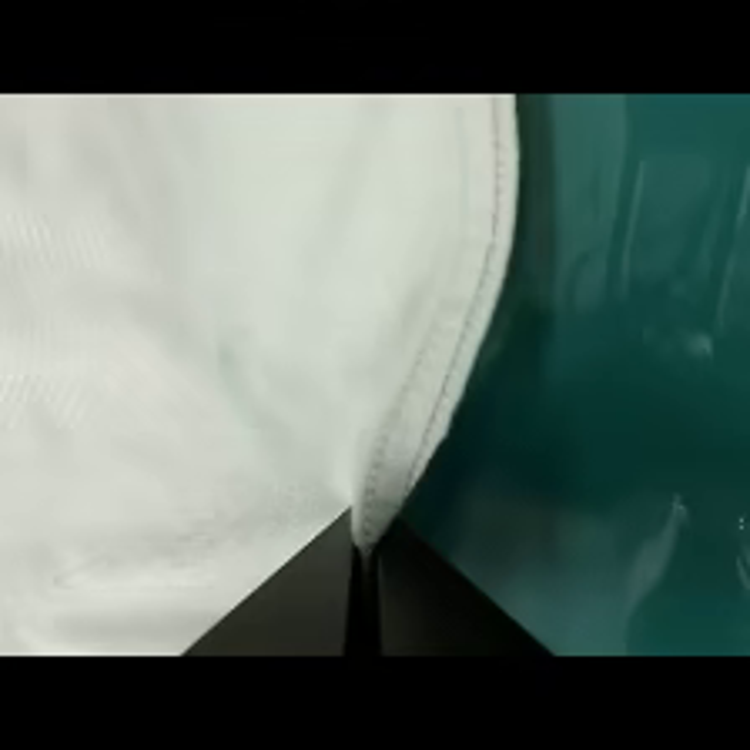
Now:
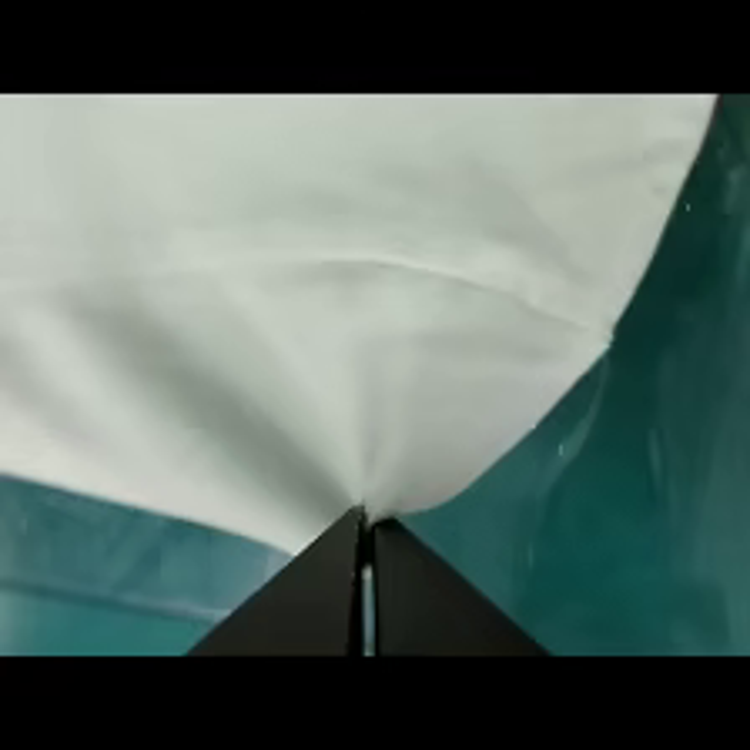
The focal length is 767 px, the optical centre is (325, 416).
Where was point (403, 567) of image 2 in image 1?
on the gripper
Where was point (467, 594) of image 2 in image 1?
on the gripper
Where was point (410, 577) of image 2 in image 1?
on the gripper
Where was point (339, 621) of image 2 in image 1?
on the gripper
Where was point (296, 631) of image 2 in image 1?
on the gripper
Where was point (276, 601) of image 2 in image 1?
on the gripper
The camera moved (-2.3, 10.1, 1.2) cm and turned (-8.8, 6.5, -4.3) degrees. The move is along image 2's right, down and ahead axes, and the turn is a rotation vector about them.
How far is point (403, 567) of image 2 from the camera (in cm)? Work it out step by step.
Same point in image 1: it moves with the camera, so can't triangulate
Depth ≈ 13.5 cm
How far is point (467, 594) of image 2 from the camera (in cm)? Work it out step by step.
Same point in image 1: it moves with the camera, so can't triangulate
Depth ≈ 12.3 cm
